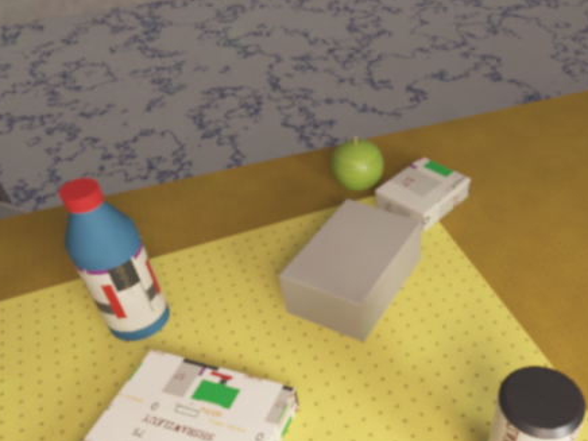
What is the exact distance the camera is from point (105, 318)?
0.587 m

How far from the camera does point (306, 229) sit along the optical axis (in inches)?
27.36

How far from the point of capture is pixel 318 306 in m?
0.562

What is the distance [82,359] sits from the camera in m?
0.589

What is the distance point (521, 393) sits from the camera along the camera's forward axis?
34.4 cm

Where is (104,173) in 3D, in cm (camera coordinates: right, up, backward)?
(-57.5, 13.7, -200.6)

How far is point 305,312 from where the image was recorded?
58.1cm

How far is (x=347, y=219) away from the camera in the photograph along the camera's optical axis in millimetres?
618

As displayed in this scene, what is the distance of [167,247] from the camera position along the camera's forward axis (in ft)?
2.300

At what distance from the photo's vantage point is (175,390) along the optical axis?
0.515 meters
